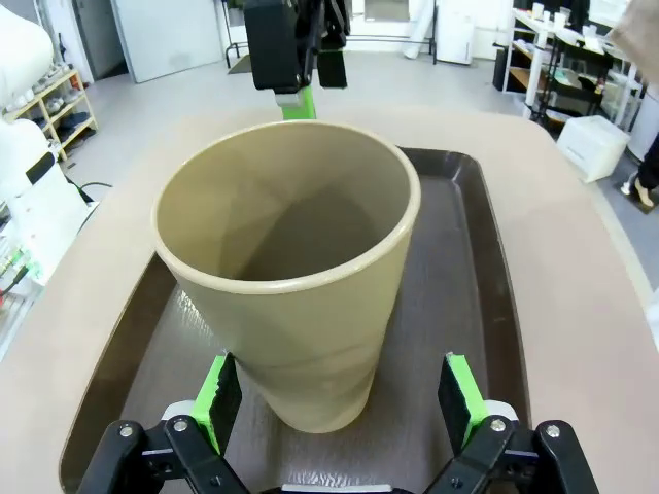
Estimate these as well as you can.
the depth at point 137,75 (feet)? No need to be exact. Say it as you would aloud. Eleven feet.
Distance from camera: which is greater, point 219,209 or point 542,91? Point 542,91.
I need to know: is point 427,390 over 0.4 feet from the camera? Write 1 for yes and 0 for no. 1
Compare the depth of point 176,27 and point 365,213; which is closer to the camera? Point 365,213.
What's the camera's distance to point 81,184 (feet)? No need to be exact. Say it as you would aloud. Seven feet.
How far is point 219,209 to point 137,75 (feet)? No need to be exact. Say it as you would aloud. Fourteen feet.
